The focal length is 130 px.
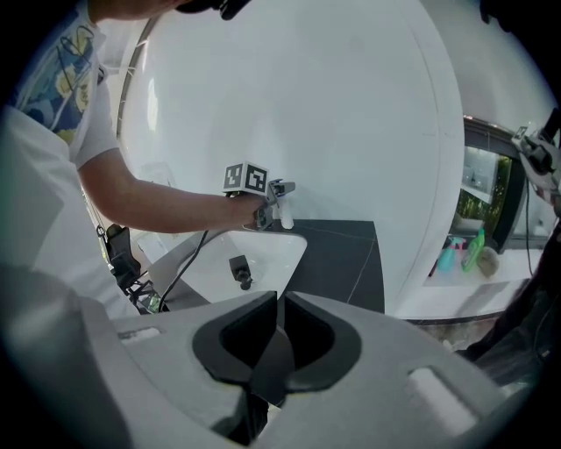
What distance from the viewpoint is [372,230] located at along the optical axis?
13.57 inches

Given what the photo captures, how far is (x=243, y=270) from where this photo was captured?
0.471 m

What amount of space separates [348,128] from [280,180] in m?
0.257

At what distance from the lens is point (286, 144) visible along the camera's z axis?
1.327 feet

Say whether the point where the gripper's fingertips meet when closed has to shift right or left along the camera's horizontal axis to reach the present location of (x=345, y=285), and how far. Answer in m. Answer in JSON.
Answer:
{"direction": "right", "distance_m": 0.127}

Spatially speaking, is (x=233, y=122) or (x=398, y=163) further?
(x=233, y=122)

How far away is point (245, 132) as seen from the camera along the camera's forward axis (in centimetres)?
43.6

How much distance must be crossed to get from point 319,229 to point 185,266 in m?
0.489

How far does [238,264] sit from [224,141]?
51.6cm

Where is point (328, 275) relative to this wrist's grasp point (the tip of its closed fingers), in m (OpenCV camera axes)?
(0.103, 0.052, 0.148)

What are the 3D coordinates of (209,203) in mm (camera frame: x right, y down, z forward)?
(-135, -39, 228)

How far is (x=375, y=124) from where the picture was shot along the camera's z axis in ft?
0.855

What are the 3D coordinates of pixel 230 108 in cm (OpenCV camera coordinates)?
(-20.4, -46.1, 40.4)

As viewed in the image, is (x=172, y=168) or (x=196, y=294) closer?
(x=196, y=294)

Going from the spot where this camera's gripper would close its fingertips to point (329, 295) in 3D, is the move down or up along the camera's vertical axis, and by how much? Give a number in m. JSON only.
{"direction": "down", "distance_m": 0.075}

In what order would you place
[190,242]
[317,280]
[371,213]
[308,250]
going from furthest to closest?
[190,242] → [371,213] → [308,250] → [317,280]

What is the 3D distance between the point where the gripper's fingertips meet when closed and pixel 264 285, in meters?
0.378

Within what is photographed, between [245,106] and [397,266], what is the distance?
0.833 m

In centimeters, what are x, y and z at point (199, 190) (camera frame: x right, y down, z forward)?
(-51.4, -21.3, 73.8)

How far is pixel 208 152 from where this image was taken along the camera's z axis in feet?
1.827

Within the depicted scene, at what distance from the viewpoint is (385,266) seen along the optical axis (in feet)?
1.418

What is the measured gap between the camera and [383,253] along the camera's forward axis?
41.6 centimetres

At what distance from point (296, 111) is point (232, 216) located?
37.0cm

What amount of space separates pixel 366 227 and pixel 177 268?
657 millimetres

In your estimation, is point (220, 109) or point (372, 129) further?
point (220, 109)

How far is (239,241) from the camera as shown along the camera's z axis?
57.2 cm

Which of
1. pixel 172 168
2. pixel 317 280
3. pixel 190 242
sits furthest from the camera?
pixel 172 168
